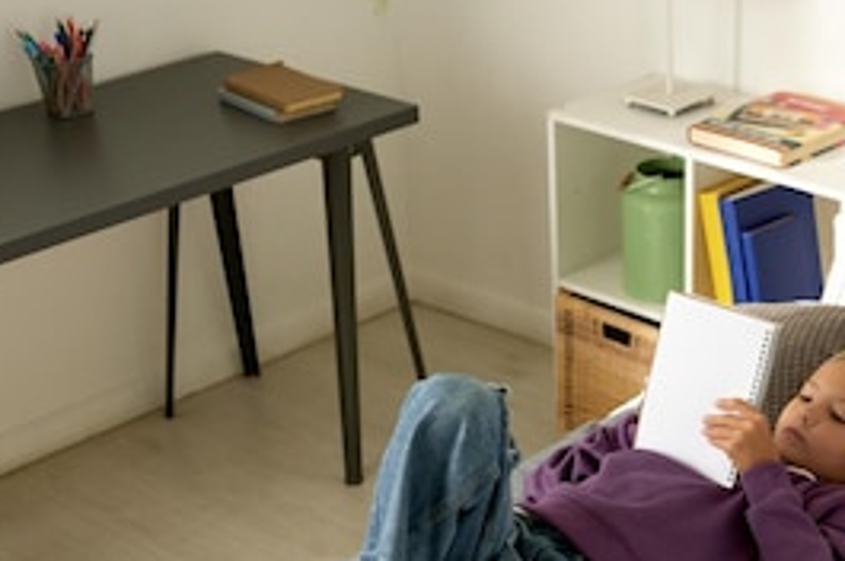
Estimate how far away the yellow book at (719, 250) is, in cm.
335.5
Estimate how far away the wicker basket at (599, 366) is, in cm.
353.6
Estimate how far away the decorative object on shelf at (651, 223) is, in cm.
345.5
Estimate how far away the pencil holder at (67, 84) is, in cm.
330.7
